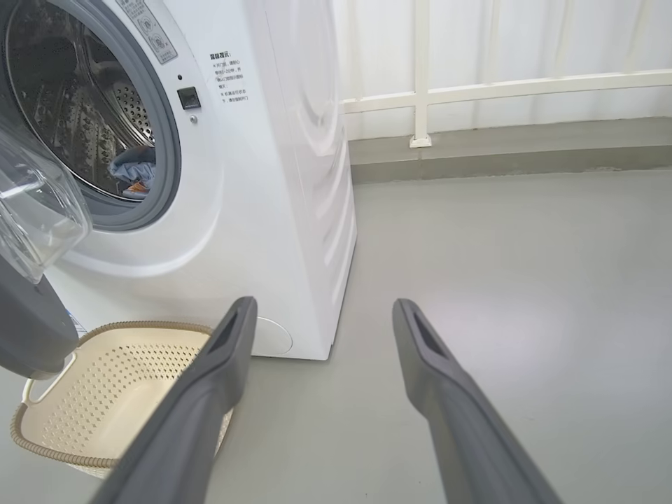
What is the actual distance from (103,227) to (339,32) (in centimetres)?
84.7

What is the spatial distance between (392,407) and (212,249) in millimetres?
347

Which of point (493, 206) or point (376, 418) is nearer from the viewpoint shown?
point (376, 418)

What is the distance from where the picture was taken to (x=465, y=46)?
3.232 feet

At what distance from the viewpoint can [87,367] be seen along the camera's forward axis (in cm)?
53.5

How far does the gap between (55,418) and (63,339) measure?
33.5 centimetres

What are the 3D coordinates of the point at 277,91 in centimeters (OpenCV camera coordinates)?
(-6.2, -17.0, 35.5)

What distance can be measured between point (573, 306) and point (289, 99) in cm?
58.9

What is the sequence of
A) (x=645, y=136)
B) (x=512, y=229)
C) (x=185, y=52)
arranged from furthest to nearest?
(x=645, y=136), (x=512, y=229), (x=185, y=52)

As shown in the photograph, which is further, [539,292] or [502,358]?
[539,292]

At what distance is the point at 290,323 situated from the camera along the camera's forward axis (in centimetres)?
52.3

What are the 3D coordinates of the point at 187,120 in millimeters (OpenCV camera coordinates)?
(-167, -148, 372)

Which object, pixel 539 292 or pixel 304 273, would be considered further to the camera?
pixel 539 292

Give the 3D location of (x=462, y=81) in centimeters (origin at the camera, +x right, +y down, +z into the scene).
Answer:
(38.0, -51.4, 104.1)

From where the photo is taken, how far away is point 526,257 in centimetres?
74.4

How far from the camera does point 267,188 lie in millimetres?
386

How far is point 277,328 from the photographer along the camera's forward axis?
0.535 m

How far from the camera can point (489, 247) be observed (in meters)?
0.791

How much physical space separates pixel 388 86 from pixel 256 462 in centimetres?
102.6

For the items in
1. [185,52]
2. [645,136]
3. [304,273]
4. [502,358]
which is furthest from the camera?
[645,136]

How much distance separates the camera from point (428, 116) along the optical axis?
45.72 inches

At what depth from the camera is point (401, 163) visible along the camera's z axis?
108.3 cm

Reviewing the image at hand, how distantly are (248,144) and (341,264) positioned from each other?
0.359 metres
